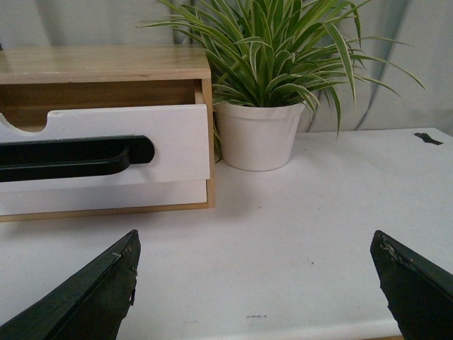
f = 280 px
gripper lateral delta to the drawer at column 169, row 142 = 6 cm to the left.
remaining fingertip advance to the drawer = 17 cm.
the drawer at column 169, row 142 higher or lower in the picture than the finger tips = Higher.
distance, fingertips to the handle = 22 cm.
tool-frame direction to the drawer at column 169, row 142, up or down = Down.
